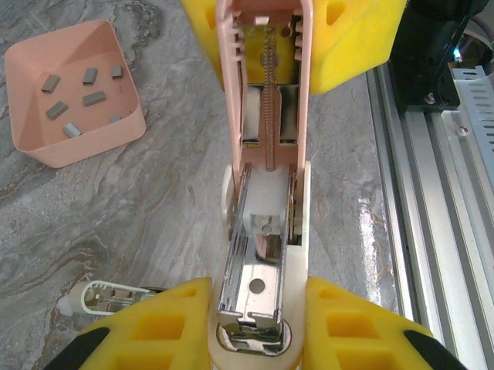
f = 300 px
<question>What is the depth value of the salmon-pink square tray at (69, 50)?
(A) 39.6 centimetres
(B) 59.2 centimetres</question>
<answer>A</answer>
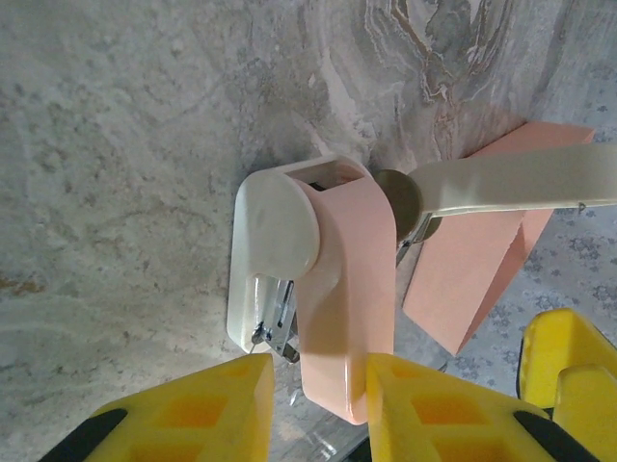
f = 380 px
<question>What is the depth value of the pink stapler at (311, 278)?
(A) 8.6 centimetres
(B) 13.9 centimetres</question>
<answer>A</answer>
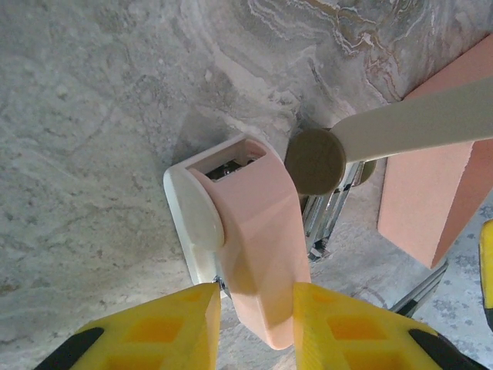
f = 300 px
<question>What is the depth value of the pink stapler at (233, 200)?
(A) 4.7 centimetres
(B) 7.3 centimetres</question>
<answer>B</answer>
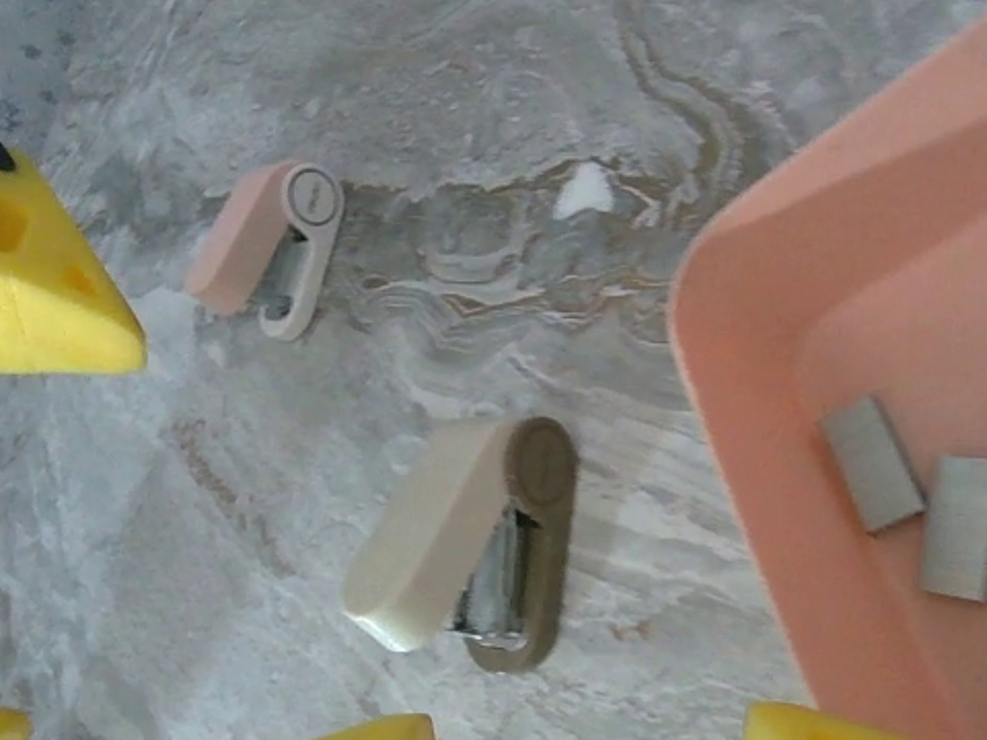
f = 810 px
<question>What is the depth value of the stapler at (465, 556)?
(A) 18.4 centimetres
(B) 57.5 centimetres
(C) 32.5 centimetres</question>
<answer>A</answer>
